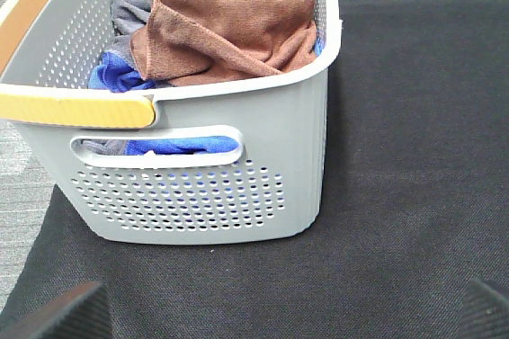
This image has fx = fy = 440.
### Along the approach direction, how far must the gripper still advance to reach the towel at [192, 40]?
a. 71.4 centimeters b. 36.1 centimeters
b

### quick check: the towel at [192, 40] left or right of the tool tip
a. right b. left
b

